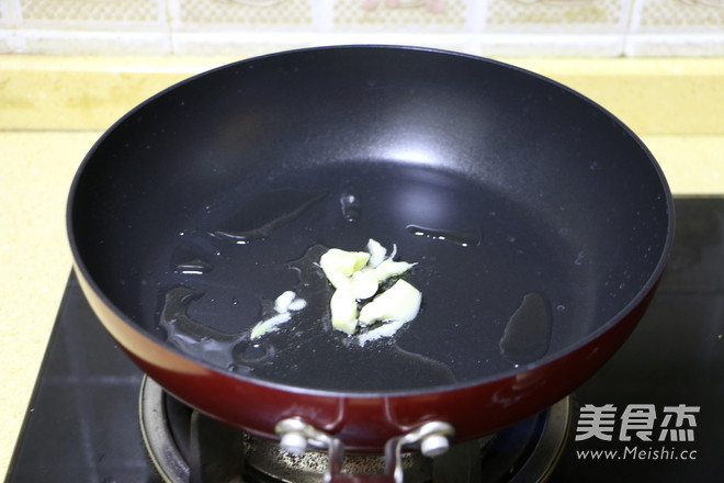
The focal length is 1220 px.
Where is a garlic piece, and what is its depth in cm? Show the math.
Pixel: (393, 304)
Edges: (359, 317), (421, 294)
Apparent size = sqrt((421 - 359)^2 + (317 - 294)^2) = 66 px
Real size: about 3.3 cm
Depth = focal length * real size / apparent size = 1220 * 3.3 / 66 = 61.0 cm
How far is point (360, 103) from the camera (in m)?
0.69
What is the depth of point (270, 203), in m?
0.67
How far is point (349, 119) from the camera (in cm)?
69.8
